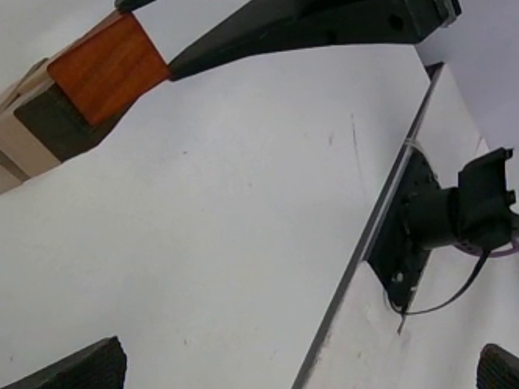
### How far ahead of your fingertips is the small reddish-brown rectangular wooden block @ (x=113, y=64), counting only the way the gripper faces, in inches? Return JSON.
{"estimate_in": 5.7}

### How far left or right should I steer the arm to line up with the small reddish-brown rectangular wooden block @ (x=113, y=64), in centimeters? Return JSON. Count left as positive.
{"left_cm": 8.1}

